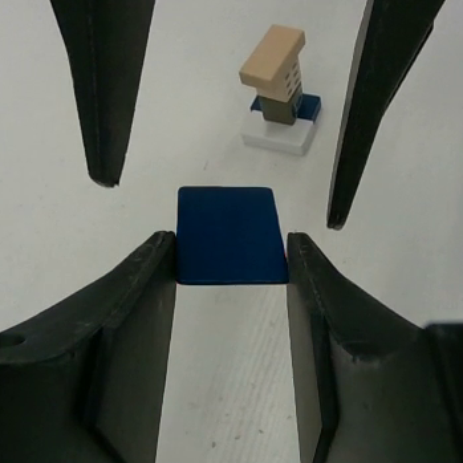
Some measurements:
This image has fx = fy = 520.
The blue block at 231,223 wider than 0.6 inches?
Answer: yes
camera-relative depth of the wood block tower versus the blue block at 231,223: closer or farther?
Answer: farther
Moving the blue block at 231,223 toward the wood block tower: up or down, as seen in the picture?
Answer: up
